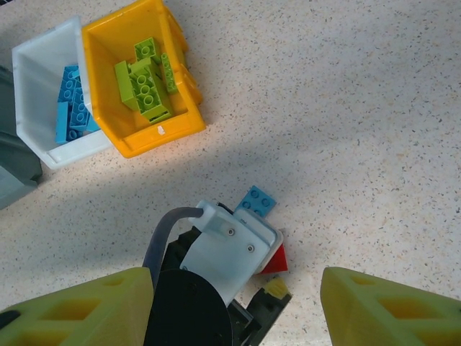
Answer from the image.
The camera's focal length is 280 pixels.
Question: To crop away whatever lies beyond the lime green lego located at <148, 48>, on the side opposite the blue brick located at <256, 201>, which edge of the image would you trim, left or right?
Answer: Left.

Question: To place a caption next to the lime green lego located at <148, 48> outside the gap between the lime green lego located at <148, 48> and the gripper, should it sit to the right or left of the lime green lego located at <148, 48>?
Answer: Left.

